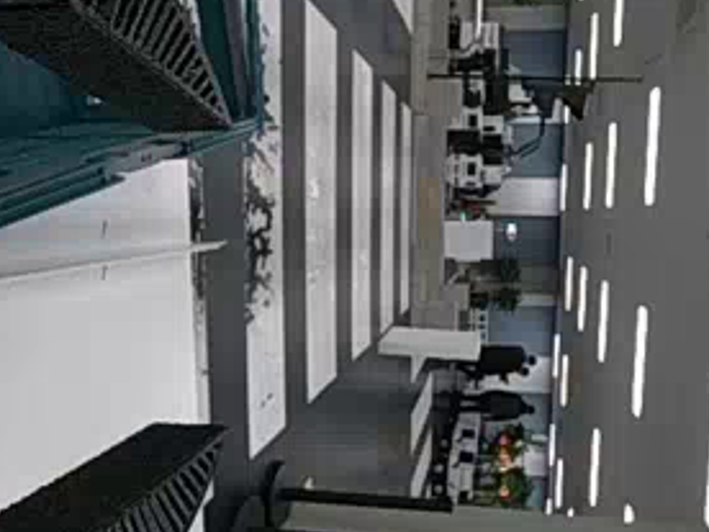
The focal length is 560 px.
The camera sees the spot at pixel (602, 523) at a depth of 2.7 meters.
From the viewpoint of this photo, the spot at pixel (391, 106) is 5.2 meters away.
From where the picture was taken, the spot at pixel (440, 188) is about 7.7 meters away.
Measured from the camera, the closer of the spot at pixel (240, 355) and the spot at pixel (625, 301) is the spot at pixel (240, 355).
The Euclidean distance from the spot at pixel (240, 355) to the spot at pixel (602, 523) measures 2.0 meters.
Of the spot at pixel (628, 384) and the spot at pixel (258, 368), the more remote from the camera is the spot at pixel (628, 384).
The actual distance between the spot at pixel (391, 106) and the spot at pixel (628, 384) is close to 4.3 meters.
